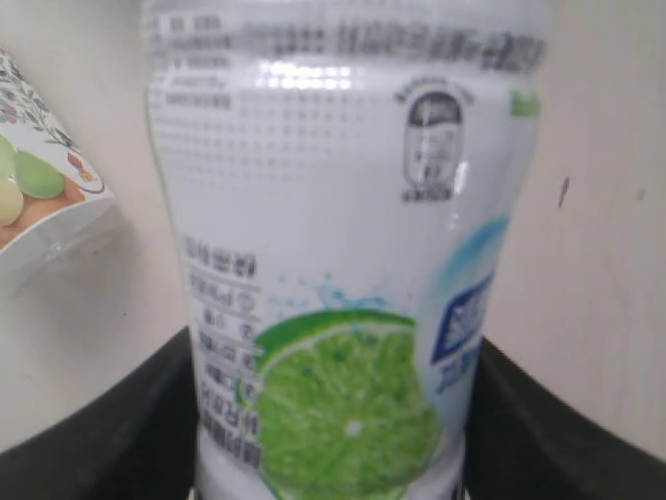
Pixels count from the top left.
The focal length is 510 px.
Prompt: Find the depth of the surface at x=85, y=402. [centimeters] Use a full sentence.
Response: The camera is separated from the surface at x=85, y=402 by 30.9 cm.

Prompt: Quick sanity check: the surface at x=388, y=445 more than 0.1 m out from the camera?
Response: No

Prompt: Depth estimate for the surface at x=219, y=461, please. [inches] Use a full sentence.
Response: The camera sees the surface at x=219, y=461 at a depth of 3.5 in.

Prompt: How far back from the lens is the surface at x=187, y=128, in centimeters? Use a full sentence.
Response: Along the camera's viewing axis, the surface at x=187, y=128 is 7.1 cm out.

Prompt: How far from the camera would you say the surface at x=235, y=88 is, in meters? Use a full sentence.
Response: From the lens, the surface at x=235, y=88 is about 0.066 m away.

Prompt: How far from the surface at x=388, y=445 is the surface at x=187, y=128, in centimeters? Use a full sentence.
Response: The Euclidean distance from the surface at x=187, y=128 to the surface at x=388, y=445 measures 5.6 cm.

